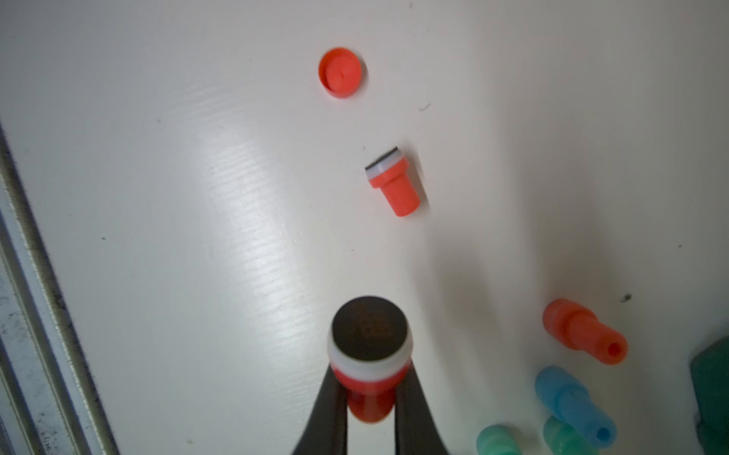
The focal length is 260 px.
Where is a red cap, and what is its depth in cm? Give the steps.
Position in the image: (340, 67)
Endpoints: (318, 72), (361, 72)
Apparent size = 361 - 318 = 43 px
Real size ≈ 2.6 cm
Distance from the camera = focal length * real size / apparent size = 260 * 2.6 / 43 = 15.7 cm
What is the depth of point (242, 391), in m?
0.17
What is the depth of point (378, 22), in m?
0.16
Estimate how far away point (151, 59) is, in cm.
15.7
